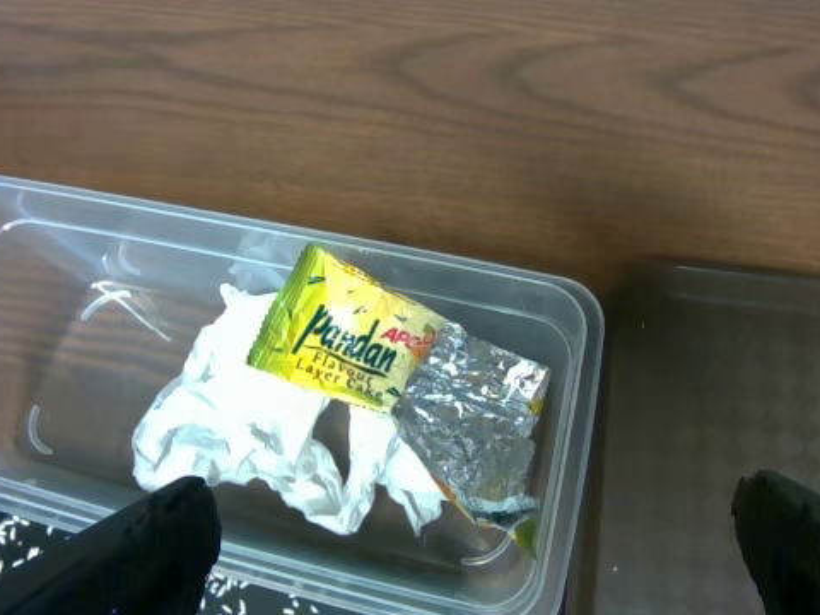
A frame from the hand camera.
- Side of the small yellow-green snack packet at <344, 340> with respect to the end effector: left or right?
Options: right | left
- left
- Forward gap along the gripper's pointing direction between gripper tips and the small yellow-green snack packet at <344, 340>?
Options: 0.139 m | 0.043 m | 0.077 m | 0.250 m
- 0.139 m
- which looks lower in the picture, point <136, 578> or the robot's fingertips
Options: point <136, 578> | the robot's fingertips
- point <136, 578>
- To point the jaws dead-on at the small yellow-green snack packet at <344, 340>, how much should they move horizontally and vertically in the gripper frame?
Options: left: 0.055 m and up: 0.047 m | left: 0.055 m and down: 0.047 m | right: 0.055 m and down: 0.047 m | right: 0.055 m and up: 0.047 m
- left: 0.055 m and down: 0.047 m
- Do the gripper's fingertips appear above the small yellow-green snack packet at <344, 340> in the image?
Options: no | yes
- no
